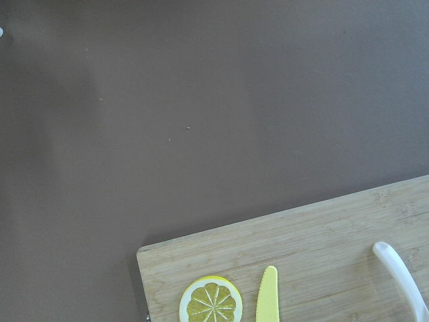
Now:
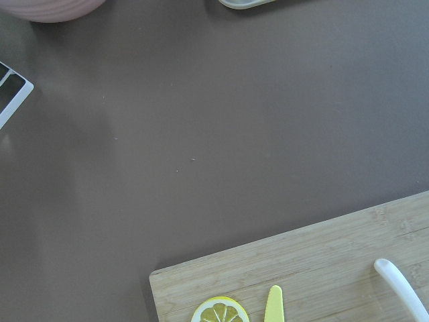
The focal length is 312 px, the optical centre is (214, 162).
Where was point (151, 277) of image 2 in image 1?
[138, 254]
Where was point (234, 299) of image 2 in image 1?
[227, 279]
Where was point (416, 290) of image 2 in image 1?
[412, 273]
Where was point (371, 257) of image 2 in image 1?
[370, 240]
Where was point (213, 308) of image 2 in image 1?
[205, 288]
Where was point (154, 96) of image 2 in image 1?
[146, 52]
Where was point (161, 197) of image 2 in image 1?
[151, 168]
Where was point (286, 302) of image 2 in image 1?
[281, 283]
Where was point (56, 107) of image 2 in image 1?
[30, 58]
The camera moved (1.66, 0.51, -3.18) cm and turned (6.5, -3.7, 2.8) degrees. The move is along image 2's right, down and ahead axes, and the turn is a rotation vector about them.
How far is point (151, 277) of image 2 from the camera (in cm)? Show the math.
Same point in image 1: (138, 254)
Lens distortion: small
Without the rotation = (138, 254) rotated by (-6.5, 3.7, -2.8) degrees = (162, 296)
Disparity in y = 296 − 277 = 19 px
Pixels from centre = 296 − 162 = 134 px
Depth = (focal length × move down − pixels from centre × move ahead) / disparity = (312 × 0.51 − 134 × (-3.18)) / 19 = (159.12 − (-426.12)) / 19 = 585.24 / 19 = 30.8 cm
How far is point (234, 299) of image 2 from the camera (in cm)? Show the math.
Same point in image 1: (227, 279)
Lens distortion: small
Without the rotation = (227, 279) rotated by (-6.5, 3.7, -2.8) degrees = (255, 321)
Disparity in y = 321 − 299 = 22 px
Pixels from centre = 321 − 162 = 159 px
Depth = (focal length × move down − pixels from centre × move ahead) / disparity = (312 × 0.51 − 159 × (-3.18)) / 22 = (159.12 − (-505.62)) / 22 = 664.74 / 22 = 30.2 cm
